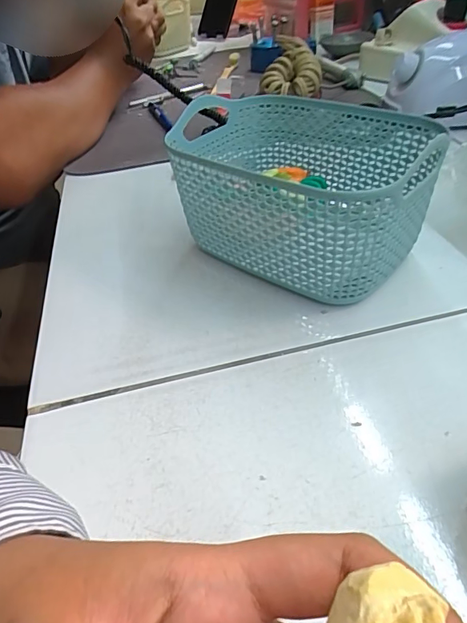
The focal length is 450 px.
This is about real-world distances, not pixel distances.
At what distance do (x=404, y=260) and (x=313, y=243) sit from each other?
8.8 centimetres

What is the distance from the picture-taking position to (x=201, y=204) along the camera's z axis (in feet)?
0.96

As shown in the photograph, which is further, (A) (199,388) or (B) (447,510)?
(A) (199,388)

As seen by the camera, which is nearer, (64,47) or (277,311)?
(277,311)

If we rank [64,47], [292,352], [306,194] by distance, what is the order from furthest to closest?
[64,47] > [292,352] > [306,194]

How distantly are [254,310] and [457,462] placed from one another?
139 millimetres

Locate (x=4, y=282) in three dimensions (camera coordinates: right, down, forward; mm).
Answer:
(-328, -42, 643)

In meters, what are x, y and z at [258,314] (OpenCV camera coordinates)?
(0.016, 0.002, 0.281)

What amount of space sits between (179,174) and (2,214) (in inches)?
17.62

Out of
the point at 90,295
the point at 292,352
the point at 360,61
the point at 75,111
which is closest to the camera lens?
the point at 292,352

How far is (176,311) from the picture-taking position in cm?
29.6

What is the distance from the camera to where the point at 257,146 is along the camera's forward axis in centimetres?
35.3

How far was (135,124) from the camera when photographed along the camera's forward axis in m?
0.57

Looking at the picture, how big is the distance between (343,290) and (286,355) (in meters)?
0.05

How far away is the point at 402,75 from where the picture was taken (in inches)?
18.18

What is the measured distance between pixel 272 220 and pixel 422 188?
0.283ft

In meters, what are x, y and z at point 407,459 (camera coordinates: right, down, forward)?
(0.078, 0.066, 0.202)

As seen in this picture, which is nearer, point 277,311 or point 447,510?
point 447,510

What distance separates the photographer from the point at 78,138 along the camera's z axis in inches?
18.66

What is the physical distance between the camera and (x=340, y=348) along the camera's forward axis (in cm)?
25.7

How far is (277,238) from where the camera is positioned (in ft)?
0.87

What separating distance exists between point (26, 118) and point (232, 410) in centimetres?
36.4

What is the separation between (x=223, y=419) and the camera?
0.745ft
